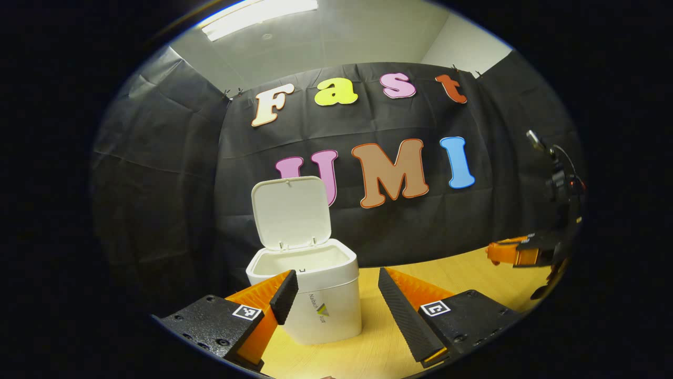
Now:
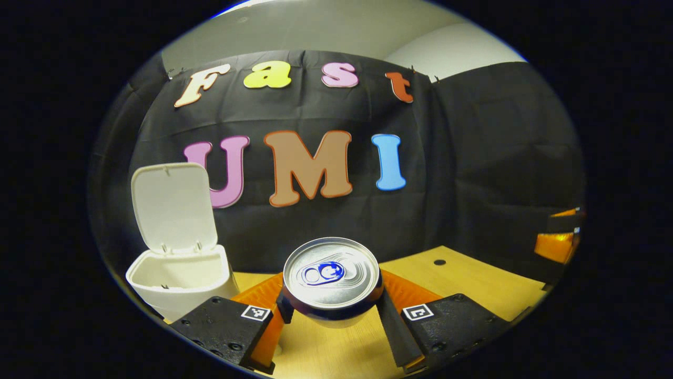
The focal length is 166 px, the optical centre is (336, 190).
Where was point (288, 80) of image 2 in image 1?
[355, 95]
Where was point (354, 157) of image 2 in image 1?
[428, 160]
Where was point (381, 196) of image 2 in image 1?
[454, 193]
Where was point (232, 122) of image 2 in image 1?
[317, 138]
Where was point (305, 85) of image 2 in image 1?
[371, 98]
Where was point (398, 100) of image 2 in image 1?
[454, 102]
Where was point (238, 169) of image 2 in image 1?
[331, 178]
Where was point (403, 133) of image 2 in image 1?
[466, 134]
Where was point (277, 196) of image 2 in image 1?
[367, 199]
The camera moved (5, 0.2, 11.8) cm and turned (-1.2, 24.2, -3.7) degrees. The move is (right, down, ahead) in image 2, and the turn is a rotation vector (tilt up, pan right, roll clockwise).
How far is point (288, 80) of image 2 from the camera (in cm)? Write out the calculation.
Match in image 1: (355, 95)
Lens distortion: too large to triangulate
Estimated depth: about 56.9 cm
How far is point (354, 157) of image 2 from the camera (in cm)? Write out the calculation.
Match in image 1: (428, 160)
Lens distortion: too large to triangulate
Estimated depth: about 64.7 cm
